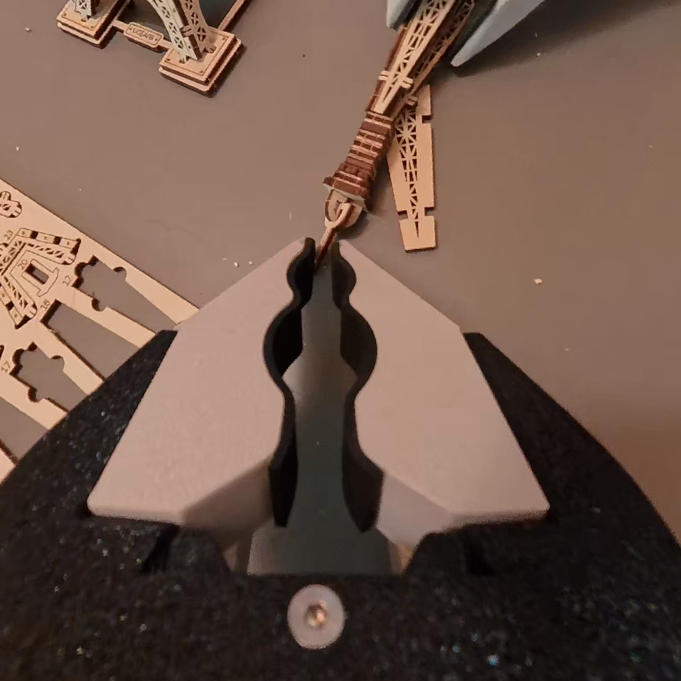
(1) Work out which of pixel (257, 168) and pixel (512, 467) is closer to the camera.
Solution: Pixel (512, 467).
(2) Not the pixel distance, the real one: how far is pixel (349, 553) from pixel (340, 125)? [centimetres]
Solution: 13.8 cm.
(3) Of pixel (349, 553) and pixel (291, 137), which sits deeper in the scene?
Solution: Pixel (291, 137).
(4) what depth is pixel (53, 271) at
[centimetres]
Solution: 16.4 cm.
